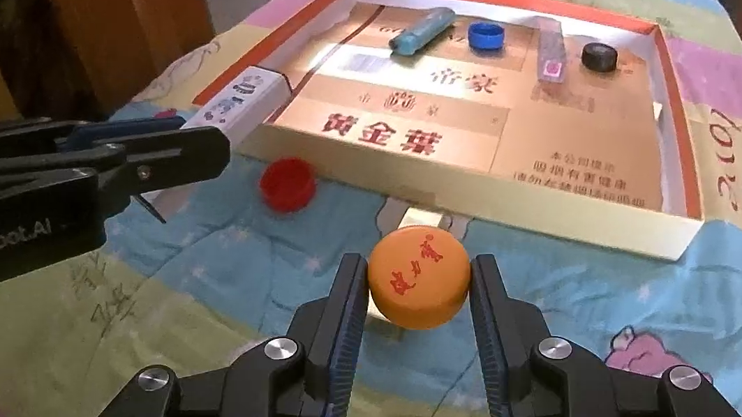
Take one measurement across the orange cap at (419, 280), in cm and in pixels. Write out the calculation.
True span ≈ 3.1 cm
Opposite edges: (419, 224), (419, 330)
Apparent span = 330 − 224 = 106 px
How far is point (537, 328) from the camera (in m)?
0.085
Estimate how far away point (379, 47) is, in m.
0.343
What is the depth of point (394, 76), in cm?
30.8
